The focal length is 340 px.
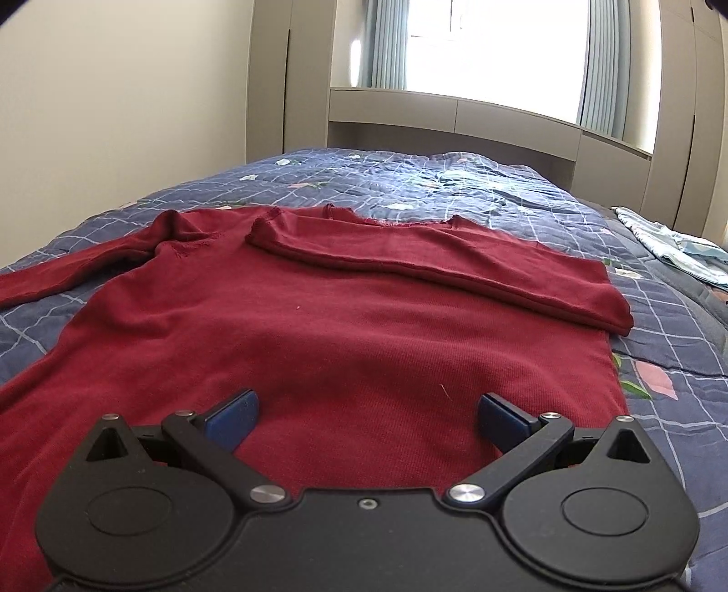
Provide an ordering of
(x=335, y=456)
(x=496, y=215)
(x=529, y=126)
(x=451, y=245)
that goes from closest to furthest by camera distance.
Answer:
(x=335, y=456) < (x=451, y=245) < (x=496, y=215) < (x=529, y=126)

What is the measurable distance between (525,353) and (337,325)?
11.9 cm

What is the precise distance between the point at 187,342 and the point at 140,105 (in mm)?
1504

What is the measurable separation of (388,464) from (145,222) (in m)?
0.492

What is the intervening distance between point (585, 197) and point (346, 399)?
1.900m

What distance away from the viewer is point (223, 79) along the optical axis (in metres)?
1.409

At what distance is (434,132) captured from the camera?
164.8 cm

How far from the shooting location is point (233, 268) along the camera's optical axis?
0.282m

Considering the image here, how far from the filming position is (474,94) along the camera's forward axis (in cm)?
174.9

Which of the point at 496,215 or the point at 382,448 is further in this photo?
the point at 496,215

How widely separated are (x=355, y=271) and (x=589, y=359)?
195 millimetres

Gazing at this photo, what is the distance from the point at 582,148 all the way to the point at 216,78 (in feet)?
6.505

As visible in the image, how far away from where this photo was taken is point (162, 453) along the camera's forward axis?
0.076 m

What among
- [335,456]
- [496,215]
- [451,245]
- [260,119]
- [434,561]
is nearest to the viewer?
[434,561]

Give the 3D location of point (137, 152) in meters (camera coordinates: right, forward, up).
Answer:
(-1.015, 1.095, 0.696)

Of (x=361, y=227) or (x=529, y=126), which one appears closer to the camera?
(x=361, y=227)

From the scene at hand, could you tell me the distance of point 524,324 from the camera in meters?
0.225

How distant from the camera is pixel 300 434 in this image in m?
0.131

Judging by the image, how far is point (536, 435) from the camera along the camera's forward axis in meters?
0.077

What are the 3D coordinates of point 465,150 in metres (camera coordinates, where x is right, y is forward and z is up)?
(0.519, 1.647, 0.883)

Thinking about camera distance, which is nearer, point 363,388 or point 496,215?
point 363,388

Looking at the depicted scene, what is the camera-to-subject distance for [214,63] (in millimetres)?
1295

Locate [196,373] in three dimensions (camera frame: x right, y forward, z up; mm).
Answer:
(-93, 162, -33)
